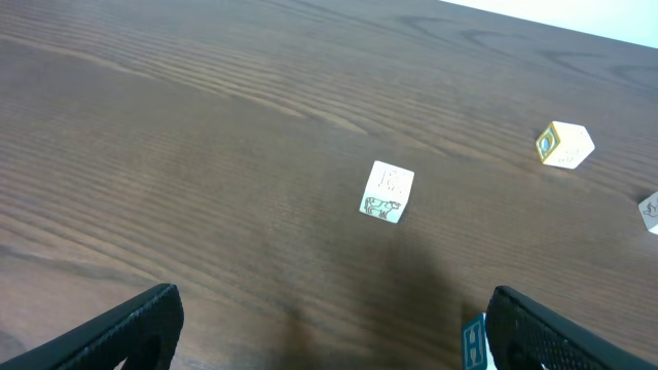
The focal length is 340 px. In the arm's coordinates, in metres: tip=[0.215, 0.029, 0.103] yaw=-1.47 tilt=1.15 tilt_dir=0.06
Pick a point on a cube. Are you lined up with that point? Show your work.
Cube: pixel (565, 145)
Where the gripper would land, going straight down: below the picture
Error right in the picture ≈ 0.213 m
Error up in the picture ≈ 0.177 m
Picture right, in the arm's axes = (cos(yaw), sin(yaw)) = (cos(-1.47), sin(-1.47)) = (0.101, -0.995)
Picture up, in the arm's axes = (-sin(yaw), cos(yaw)) = (0.995, 0.101)
Move = error right × picture right + error up × picture up = 0.213 × (0.101, -0.995) + 0.177 × (0.995, 0.101) = (0.198, -0.194) m
Goal = tip + move = (0.215, 0.029) + (0.198, -0.194) = (0.413, -0.165) m
Length of the move = √(0.198² + (-0.194)²) = 0.277 m
Lined up (within 0.02 m)? 0.277 ≥ 0.02, so no
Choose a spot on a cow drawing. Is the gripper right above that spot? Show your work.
Cow drawing: pixel (375, 205)
Where the gripper would land, going straight down: below the picture
Error right in the picture ≈ 0.042 m
Error up in the picture ≈ 0.107 m
Picture right, in the arm's axes = (cos(yaw), sin(yaw)) = (cos(-1.47), sin(-1.47)) = (0.101, -0.995)
Picture up, in the arm's axes = (-sin(yaw), cos(yaw)) = (0.995, 0.101)
Move = error right × picture right + error up × picture up = 0.042 × (0.101, -0.995) + 0.107 × (0.995, 0.101) = (0.111, -0.031) m
Goal = tip + move = (0.215, 0.029) + (0.111, -0.031) = (0.326, -0.002) m
Length of the move = √(0.111² + (-0.031)²) = 0.115 m
Lined up (within 0.02 m)? 0.115 ≥ 0.02, so no
